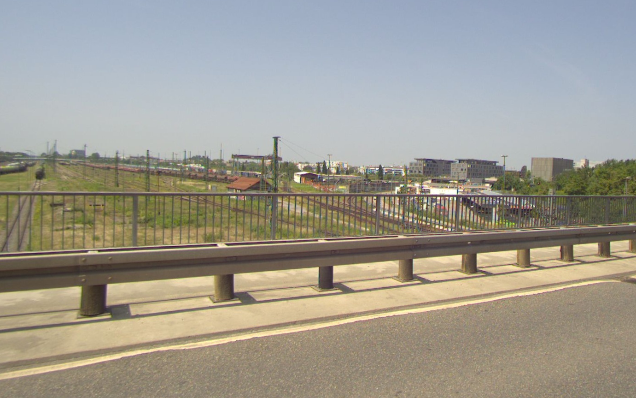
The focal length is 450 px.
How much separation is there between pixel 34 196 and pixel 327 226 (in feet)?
235

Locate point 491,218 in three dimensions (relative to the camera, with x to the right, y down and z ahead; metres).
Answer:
(4.48, 0.49, 11.40)

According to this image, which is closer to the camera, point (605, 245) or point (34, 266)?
point (605, 245)

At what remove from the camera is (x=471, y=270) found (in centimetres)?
707

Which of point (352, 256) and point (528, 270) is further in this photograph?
point (528, 270)

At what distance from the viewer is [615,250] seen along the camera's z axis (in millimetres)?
9423

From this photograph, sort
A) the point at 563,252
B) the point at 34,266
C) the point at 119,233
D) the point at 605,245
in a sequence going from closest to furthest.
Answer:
1. the point at 563,252
2. the point at 605,245
3. the point at 34,266
4. the point at 119,233

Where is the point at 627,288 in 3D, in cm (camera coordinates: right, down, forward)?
(471, 129, 661)

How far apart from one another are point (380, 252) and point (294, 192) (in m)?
3.11

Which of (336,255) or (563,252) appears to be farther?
(563,252)

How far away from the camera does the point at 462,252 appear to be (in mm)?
7221

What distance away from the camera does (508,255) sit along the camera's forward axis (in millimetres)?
8396

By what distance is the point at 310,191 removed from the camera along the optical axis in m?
8.75

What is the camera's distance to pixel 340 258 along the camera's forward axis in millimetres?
5695

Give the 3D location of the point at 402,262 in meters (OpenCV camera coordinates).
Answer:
(1.23, 0.87, 6.47)

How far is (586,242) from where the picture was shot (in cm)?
1013

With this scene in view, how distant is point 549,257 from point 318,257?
5.23m

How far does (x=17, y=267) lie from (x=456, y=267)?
47523 millimetres

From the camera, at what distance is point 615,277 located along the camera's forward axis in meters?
7.42

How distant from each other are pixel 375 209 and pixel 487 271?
9.92ft

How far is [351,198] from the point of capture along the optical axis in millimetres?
9304

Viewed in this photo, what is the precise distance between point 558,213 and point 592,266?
18.4ft

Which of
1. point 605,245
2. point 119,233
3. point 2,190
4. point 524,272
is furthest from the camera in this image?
point 119,233
